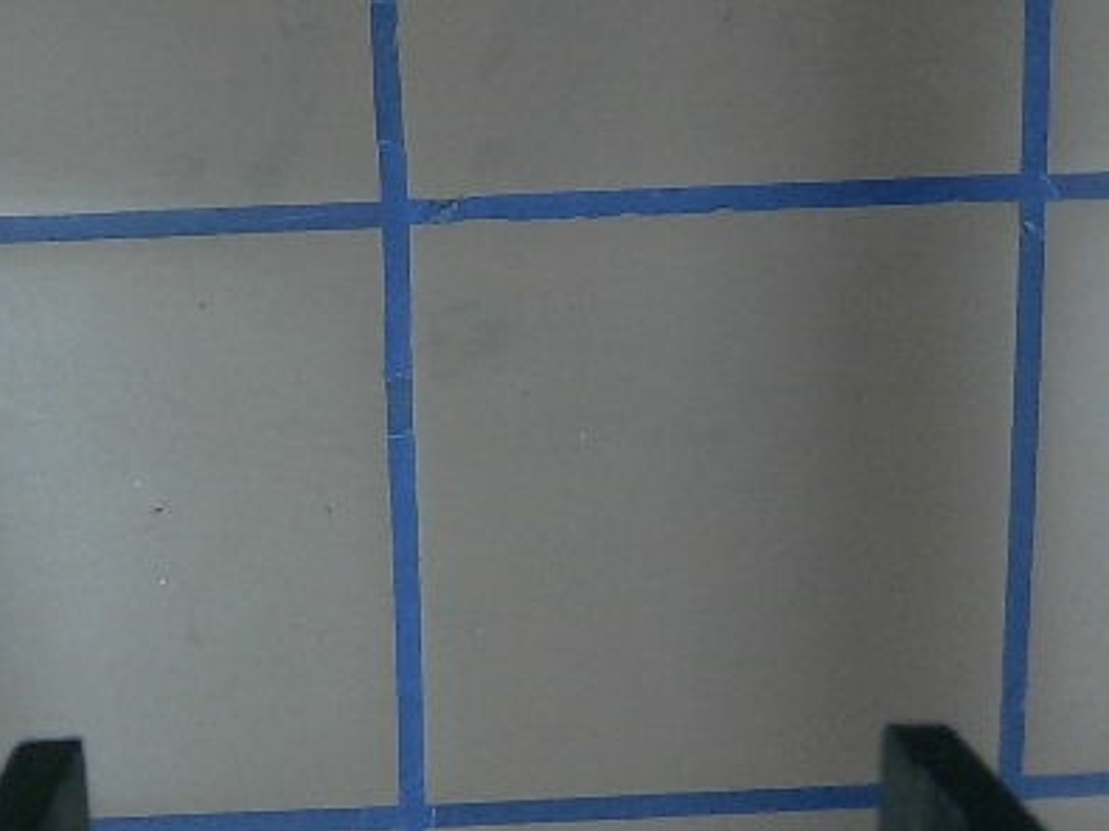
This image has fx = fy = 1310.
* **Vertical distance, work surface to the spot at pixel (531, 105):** 0mm
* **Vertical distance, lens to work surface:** 481mm
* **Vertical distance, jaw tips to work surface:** 330mm
